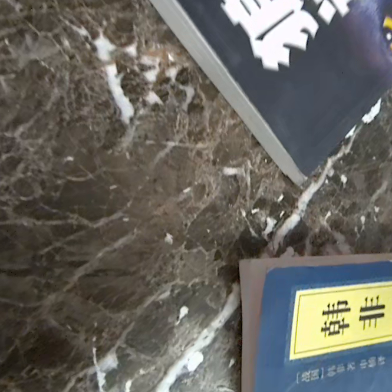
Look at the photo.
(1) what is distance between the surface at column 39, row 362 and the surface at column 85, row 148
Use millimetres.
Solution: 81
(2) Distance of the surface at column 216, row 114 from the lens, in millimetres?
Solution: 203
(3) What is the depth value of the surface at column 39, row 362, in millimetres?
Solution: 171
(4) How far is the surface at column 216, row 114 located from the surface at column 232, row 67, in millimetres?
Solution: 24
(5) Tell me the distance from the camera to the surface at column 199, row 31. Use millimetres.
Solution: 186
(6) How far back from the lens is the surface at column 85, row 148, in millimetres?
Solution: 186
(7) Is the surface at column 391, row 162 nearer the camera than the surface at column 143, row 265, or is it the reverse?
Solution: surface at column 143, row 265
